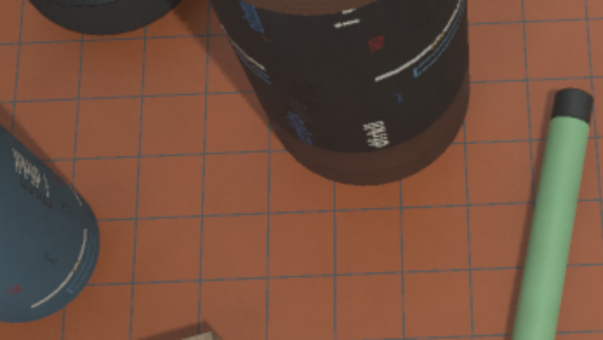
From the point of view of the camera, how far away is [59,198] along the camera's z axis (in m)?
0.436

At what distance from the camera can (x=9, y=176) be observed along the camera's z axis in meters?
0.390

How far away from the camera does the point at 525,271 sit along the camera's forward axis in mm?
436

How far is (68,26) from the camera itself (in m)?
0.509
